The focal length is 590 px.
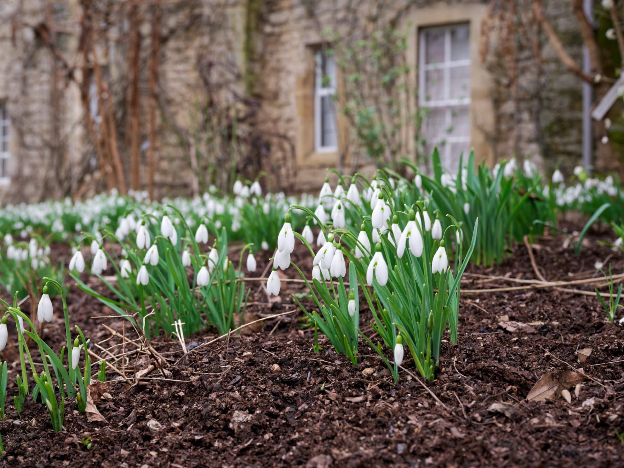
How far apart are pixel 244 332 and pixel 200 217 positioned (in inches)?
60.4

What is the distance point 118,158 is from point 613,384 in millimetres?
8153

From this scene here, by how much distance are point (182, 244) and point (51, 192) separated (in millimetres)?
8849

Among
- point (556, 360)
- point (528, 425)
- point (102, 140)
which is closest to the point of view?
point (528, 425)

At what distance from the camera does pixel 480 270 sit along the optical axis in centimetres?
293

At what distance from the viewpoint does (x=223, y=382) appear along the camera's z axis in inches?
74.3

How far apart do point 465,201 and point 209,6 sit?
7759 millimetres

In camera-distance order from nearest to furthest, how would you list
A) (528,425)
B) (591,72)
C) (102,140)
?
(528,425) → (591,72) → (102,140)

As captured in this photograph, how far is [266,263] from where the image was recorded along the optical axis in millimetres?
3613

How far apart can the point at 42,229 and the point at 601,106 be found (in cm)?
582

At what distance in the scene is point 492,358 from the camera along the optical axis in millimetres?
1879

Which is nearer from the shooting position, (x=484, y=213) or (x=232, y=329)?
(x=232, y=329)

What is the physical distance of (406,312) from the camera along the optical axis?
1773mm

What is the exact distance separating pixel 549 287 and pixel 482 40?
493cm

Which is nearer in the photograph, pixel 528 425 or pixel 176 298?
pixel 528 425

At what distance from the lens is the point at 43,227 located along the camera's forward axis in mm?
6779

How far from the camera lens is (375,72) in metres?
8.45

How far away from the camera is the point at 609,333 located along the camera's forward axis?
2055 millimetres

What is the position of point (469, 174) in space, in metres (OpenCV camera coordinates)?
(0.78, -0.30, 2.95)

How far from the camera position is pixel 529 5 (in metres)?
7.34

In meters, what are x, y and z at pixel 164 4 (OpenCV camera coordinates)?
(-2.40, -3.75, 9.62)

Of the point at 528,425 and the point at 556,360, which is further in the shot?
the point at 556,360

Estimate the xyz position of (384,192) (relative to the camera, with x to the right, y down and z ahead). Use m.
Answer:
(0.28, -0.16, 2.25)
